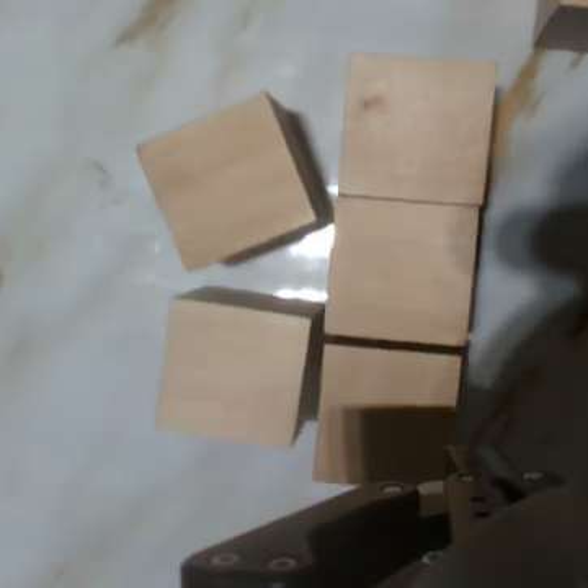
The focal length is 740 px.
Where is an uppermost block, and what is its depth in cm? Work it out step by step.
Location: (420, 100)
Edge pixels: (345, 122), (490, 135)
Apparent span = sqrt((490 - 345)**2 + (135 - 122)**2) = 146 px
Actual span ~ 4.9 cm
Depth = focal length * actual span / apparent span = 740 * 4.9 / 146 = 24.8 cm
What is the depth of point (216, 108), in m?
0.300
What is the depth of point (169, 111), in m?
0.302
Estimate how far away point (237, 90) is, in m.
0.299
